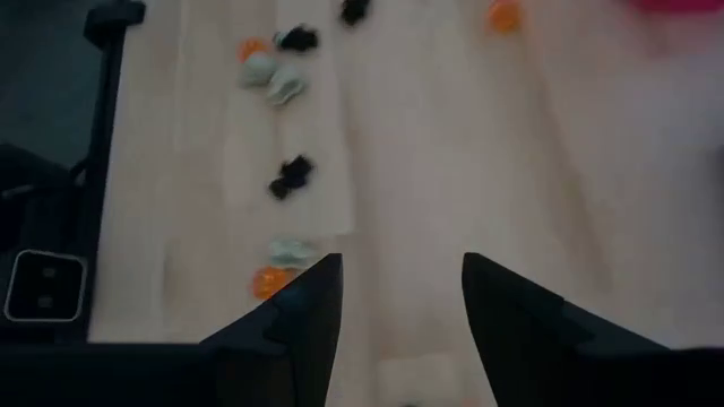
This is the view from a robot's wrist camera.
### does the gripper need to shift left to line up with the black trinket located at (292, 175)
yes

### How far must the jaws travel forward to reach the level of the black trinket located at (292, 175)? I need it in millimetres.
149 mm or so.

